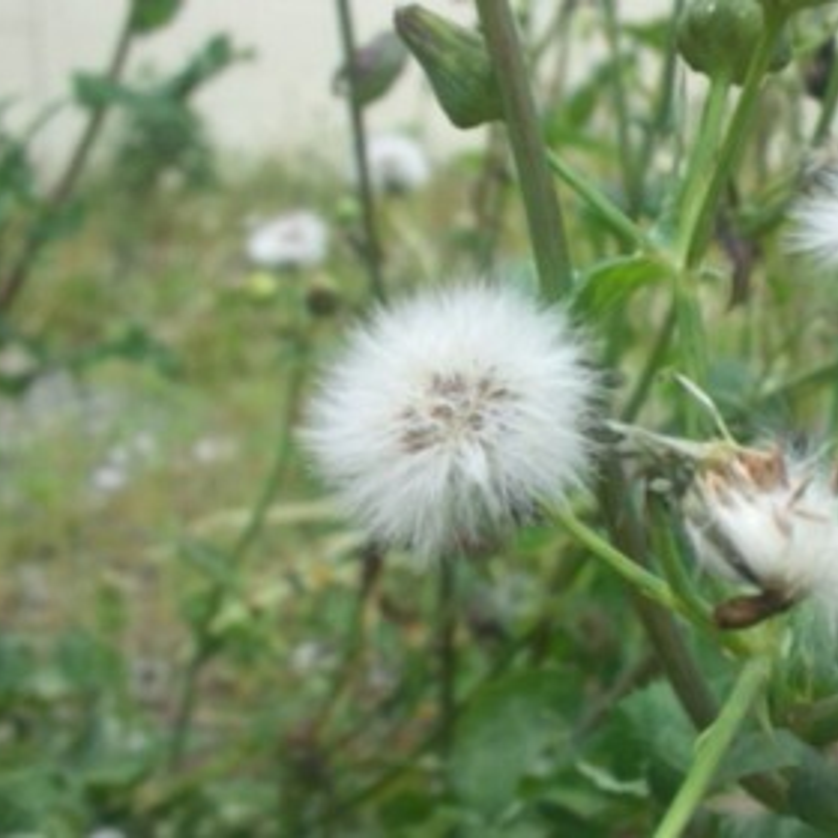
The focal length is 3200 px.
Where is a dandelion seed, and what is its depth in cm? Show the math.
Location: (453, 417)
Edge pixels: (327, 483), (582, 351)
Size in the image = √((582 - 327)² + (483 - 351)²) = 287 px
True size ≈ 3.1 cm
Distance = focal length · true size / size in the image = 3200 · 3.1 / 287 = 34.6 cm
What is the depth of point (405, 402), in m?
0.353
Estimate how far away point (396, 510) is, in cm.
34.8
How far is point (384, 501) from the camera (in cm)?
34.9
